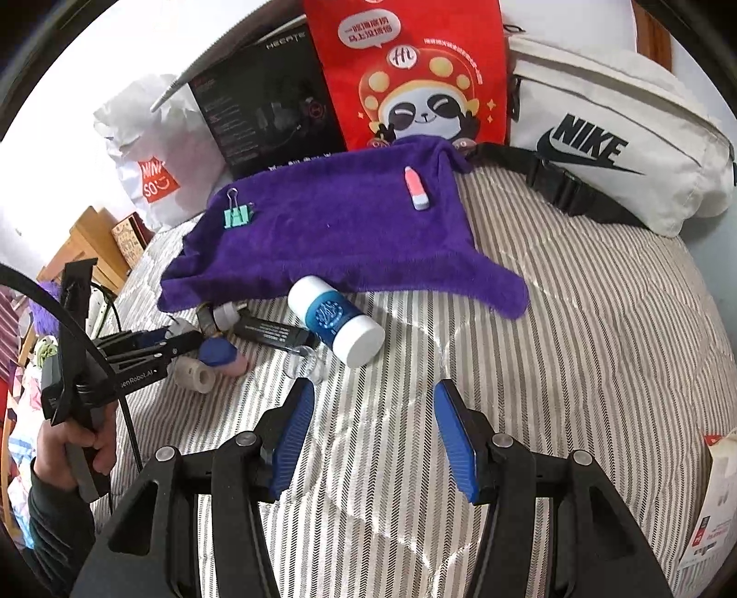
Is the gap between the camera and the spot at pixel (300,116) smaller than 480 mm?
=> yes
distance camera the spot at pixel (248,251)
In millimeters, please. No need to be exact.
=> The spot at pixel (248,251) is at a depth of 306 mm.
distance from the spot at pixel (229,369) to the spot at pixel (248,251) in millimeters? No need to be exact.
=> A straight line from the spot at pixel (229,369) to the spot at pixel (248,251) would be 158 mm long.
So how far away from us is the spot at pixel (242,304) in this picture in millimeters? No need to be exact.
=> The spot at pixel (242,304) lies at roughly 263 mm from the camera.
